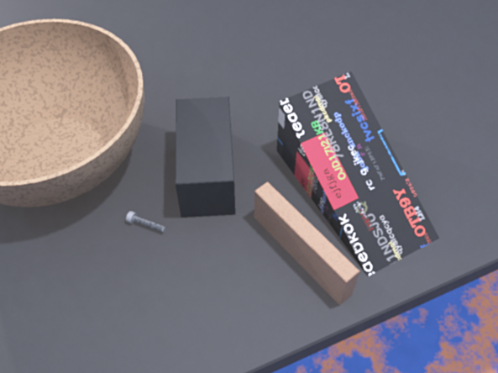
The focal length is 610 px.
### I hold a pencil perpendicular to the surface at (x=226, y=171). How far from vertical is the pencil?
About 0°

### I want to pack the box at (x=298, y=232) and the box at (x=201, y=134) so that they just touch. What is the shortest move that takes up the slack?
About 0.019 meters

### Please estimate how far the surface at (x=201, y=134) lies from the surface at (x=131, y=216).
About 0.107 meters

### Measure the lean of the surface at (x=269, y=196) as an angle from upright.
About 89°

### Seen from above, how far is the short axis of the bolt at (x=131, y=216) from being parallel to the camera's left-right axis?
About 68°

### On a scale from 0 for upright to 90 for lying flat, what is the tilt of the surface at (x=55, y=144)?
About 90°

